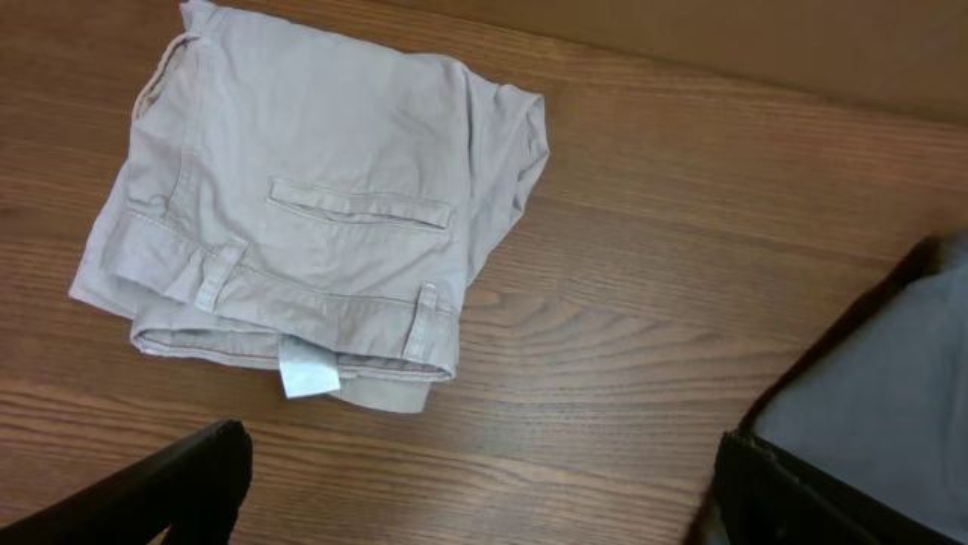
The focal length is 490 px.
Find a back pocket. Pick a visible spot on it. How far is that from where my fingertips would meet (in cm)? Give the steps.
Where the fingertips would meet: at (480, 447), depth: about 9.5 cm
Back pocket: at (365, 209), depth: about 35.1 cm
Forward = object depth - fingertip depth = 35.1 - 9.5 = 25.6 cm
Right of the fingertips: about -8.5 cm
Down from the fingertips: about -8.0 cm
Total distance = sqrt(forward^2 + right^2 + down^2) = sqrt(25.6^2 + (-8.5)^2 + (-8.0)^2) = 28.1 cm
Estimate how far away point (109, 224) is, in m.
0.341
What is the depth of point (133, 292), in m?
0.316
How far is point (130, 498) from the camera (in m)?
0.064
